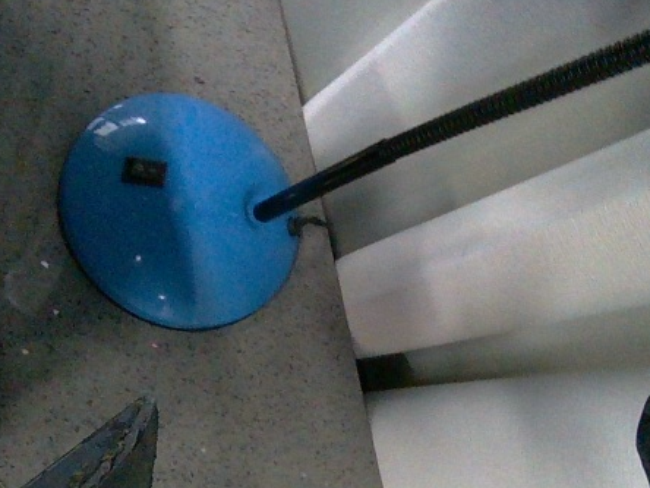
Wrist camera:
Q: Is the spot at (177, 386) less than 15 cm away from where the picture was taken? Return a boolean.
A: false
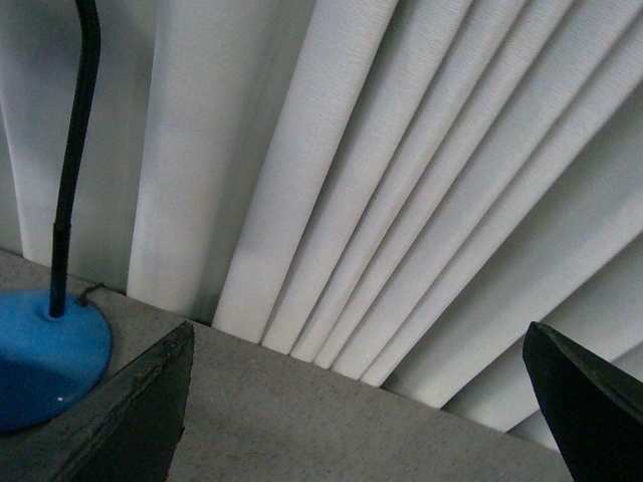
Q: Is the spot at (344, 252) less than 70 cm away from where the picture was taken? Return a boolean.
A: true
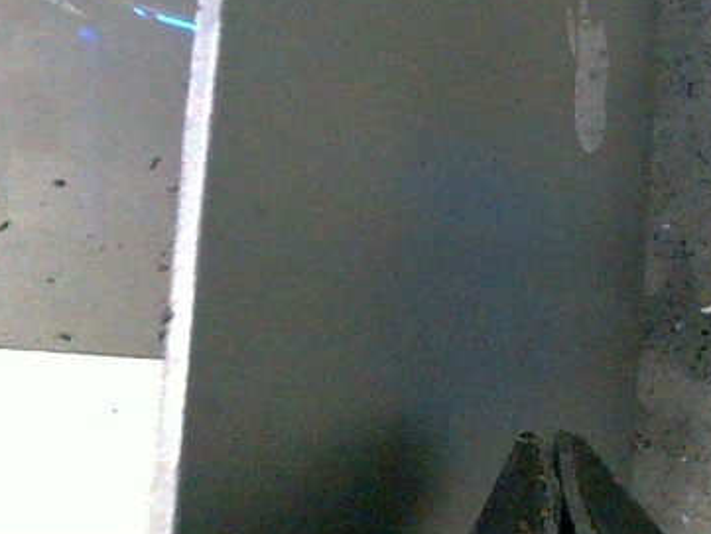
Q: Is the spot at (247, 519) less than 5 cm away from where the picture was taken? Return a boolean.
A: false
